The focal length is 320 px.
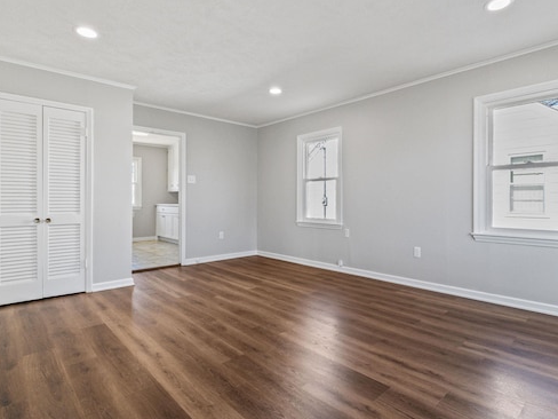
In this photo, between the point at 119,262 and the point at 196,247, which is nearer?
the point at 119,262

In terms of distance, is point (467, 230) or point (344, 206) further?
point (344, 206)

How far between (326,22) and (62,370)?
3252mm

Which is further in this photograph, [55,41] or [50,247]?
[50,247]

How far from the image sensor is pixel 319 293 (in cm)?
378

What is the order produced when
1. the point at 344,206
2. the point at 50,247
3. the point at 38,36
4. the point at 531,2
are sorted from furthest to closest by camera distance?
the point at 344,206 > the point at 50,247 > the point at 38,36 > the point at 531,2

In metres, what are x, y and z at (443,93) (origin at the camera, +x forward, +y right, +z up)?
(3.66, 1.98, 1.39)

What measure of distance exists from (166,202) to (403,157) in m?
7.29

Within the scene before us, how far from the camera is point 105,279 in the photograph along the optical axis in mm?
4180

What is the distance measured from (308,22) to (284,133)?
3286 millimetres

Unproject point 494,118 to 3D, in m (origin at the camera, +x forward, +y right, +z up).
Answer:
(3.31, 2.38, 1.00)

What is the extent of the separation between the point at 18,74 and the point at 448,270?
527cm

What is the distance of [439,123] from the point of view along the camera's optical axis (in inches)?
145

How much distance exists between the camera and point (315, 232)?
212 inches

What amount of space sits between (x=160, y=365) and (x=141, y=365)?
0.13m

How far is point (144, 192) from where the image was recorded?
9.08 meters

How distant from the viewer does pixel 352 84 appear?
13.4ft

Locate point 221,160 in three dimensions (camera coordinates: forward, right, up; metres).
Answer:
(6.03, -1.05, 0.90)

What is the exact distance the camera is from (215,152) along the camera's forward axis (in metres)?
5.96

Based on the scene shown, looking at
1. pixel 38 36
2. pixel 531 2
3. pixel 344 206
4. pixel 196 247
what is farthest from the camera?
pixel 196 247

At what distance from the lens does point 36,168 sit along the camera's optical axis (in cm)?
371

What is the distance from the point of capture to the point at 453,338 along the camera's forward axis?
2445 millimetres

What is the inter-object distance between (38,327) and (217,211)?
338 cm
